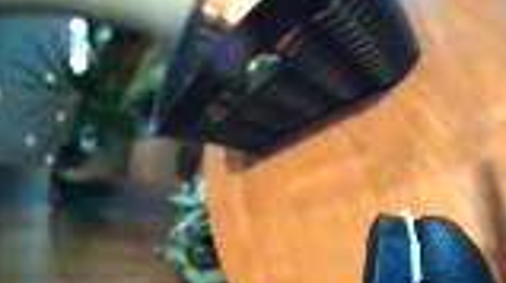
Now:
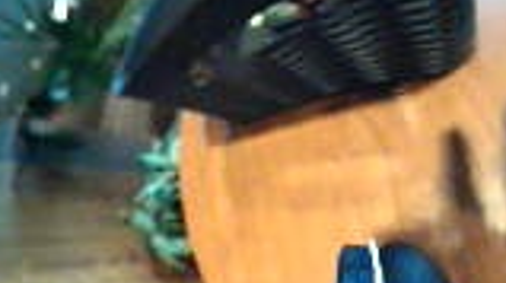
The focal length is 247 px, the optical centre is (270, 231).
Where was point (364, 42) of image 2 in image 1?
[327, 71]
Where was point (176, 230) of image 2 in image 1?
[207, 263]
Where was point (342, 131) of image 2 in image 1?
[329, 144]
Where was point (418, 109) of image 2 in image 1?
[383, 116]
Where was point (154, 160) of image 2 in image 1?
[183, 201]
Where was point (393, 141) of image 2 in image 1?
[368, 144]
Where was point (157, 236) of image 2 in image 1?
[189, 269]
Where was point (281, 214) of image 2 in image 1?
[290, 218]
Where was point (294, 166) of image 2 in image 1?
[297, 178]
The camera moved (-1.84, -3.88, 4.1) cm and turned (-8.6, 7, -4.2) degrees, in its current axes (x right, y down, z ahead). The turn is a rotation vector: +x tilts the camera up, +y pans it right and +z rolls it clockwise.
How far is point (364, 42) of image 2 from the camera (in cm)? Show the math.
Match in image 1: (327, 71)
Lens distortion: too large to triangulate
Depth by eye: about 11.2 cm
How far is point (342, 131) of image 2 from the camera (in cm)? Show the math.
Match in image 1: (329, 144)
Lens distortion: too large to triangulate
Depth by eye: about 18.7 cm
